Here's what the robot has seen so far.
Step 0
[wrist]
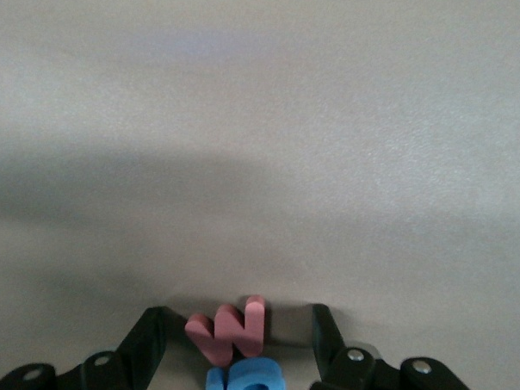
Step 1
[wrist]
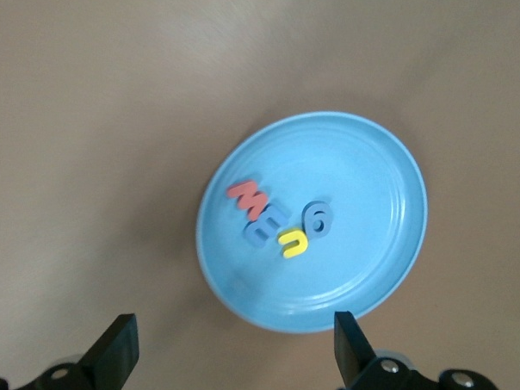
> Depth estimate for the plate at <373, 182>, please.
29.0 cm.
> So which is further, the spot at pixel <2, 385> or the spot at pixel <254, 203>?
The spot at pixel <254, 203>.
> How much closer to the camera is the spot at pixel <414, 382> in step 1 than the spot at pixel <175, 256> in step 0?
5.0 cm.
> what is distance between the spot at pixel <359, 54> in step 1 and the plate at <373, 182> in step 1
10.6 cm.
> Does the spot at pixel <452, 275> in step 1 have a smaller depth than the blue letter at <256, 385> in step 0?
No.
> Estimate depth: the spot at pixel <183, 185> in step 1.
27.4 cm.
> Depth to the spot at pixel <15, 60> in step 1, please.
23.1 cm.
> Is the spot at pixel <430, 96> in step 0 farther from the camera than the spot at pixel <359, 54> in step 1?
No.
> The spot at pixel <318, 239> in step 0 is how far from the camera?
14.9 cm.
